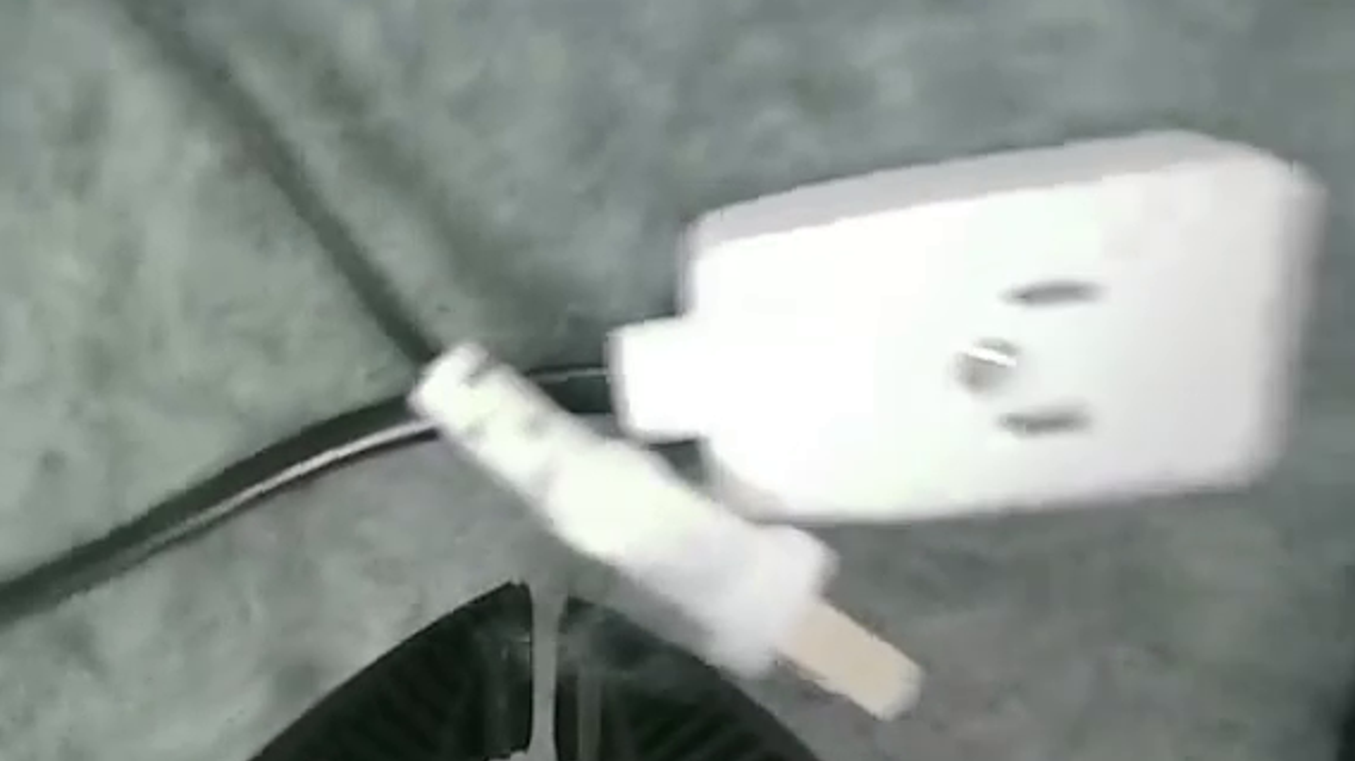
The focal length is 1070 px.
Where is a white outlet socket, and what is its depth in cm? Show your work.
Position in the image: (988, 332)
Endpoints: (951, 164), (992, 512)
Span in pixels = √((992 - 951)² + (512 - 164)²) = 350 px
True span ≈ 3.6 cm
Distance from the camera = focal length × true span / span in pixels = 1070 × 3.6 / 350 = 11.0 cm
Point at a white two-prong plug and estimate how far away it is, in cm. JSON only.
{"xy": [633, 511], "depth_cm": 10.6}
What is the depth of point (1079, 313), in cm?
10.5
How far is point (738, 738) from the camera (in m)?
0.10
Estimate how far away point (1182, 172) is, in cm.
10.1
